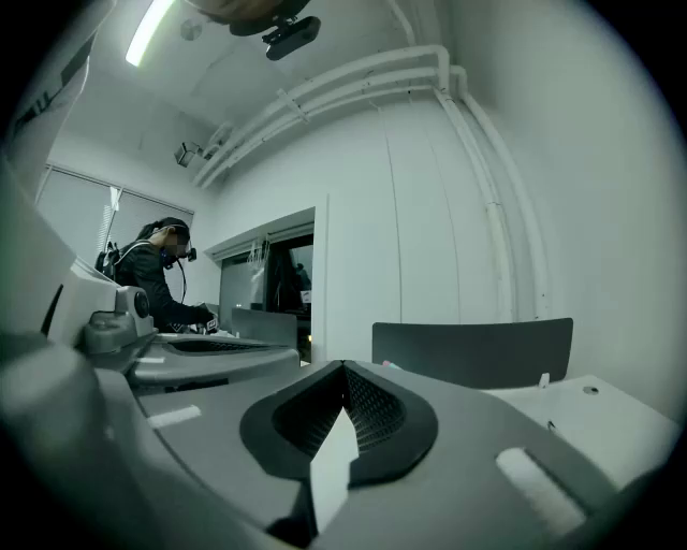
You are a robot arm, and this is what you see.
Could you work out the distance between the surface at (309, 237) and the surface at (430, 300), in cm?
I'd say 112.4 centimetres.
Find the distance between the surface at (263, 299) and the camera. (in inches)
Depth: 58.4 inches.
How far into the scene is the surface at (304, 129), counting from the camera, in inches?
It's roughly 54.9 inches from the lens.
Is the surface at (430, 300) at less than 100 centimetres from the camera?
Yes.
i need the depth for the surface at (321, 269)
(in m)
It's about 1.001 metres away.
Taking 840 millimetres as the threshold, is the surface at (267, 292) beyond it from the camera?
Yes.
